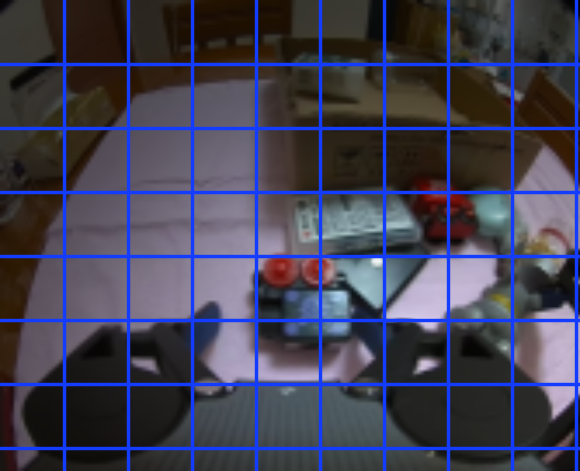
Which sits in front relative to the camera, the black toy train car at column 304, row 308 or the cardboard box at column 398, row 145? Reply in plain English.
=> The black toy train car.
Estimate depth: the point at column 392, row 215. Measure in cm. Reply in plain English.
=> Estimated at 17.3 cm.
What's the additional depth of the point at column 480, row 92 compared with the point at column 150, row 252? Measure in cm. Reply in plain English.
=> Around 4.9 cm, I think.
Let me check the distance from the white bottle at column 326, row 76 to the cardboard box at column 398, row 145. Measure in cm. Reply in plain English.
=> About 14.7 cm.
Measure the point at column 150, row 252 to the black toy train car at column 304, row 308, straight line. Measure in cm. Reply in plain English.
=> It's about 12.0 cm.
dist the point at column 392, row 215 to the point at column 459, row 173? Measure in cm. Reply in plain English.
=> Estimated: 8.5 cm.
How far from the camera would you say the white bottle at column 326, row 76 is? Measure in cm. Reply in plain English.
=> 25.1 cm.
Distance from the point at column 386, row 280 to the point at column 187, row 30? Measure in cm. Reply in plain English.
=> Estimated: 83.2 cm.
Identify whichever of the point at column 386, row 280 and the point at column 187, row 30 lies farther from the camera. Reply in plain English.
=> That's the point at column 187, row 30.
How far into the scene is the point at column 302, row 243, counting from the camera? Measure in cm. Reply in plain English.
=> Depth: 16.6 cm.
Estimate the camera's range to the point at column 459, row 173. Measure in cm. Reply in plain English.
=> Estimated at 18.8 cm.
